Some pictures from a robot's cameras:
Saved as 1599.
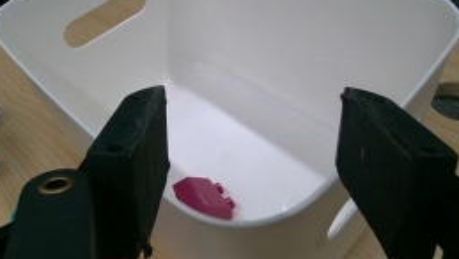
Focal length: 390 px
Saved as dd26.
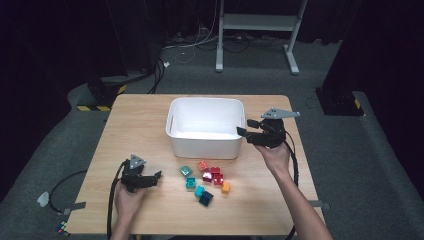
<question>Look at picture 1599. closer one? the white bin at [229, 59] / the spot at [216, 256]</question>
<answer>the spot at [216, 256]</answer>
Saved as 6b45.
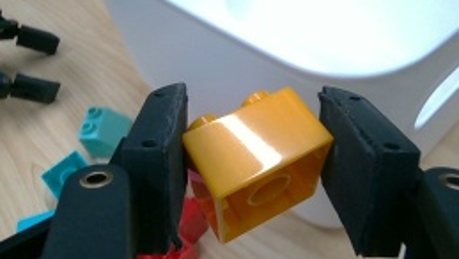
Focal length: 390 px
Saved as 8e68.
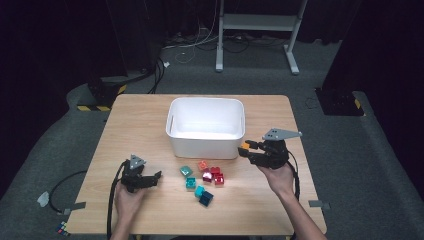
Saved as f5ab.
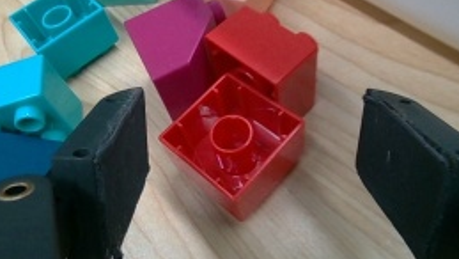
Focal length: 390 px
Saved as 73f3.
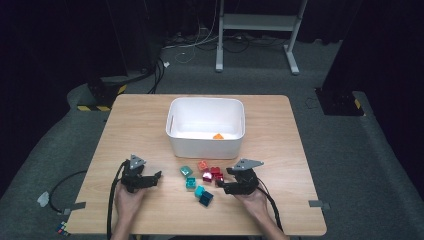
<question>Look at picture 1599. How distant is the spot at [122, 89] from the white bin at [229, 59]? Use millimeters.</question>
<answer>109 millimeters</answer>
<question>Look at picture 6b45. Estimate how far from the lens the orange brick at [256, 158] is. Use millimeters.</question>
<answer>90 millimeters</answer>
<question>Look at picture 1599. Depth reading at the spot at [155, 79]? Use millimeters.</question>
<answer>397 millimeters</answer>
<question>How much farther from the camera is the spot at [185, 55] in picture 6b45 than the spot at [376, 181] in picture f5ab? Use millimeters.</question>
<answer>124 millimeters</answer>
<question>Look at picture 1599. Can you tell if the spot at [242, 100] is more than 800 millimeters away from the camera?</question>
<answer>no</answer>
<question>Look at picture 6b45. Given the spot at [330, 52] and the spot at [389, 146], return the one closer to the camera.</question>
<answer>the spot at [389, 146]</answer>
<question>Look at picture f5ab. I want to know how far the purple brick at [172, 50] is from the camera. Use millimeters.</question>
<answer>122 millimeters</answer>
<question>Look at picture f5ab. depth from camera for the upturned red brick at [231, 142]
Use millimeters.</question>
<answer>122 millimeters</answer>
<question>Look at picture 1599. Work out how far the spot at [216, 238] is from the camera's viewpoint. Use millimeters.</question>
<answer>143 millimeters</answer>
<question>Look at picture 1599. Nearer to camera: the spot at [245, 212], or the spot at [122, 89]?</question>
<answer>the spot at [245, 212]</answer>
